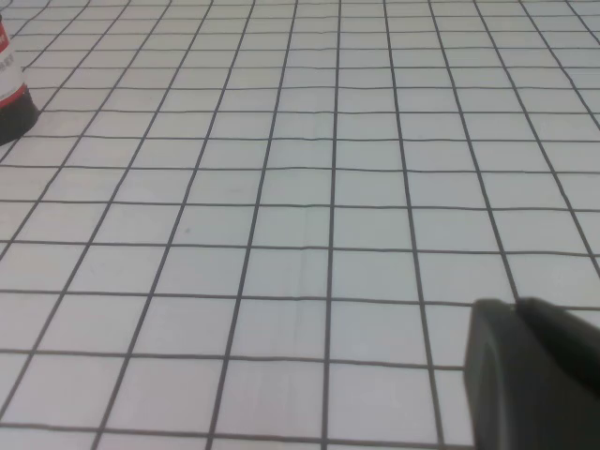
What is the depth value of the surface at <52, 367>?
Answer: It's roughly 10.6 inches from the lens.
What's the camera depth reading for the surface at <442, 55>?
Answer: Close to 19.6 inches.
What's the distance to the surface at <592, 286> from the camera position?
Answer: About 11.5 inches from the camera.
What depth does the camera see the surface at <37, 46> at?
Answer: 21.8 inches.
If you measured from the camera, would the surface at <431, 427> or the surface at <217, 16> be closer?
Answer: The surface at <431, 427> sits closer.
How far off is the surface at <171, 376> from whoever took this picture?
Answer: Maybe 10.3 inches.
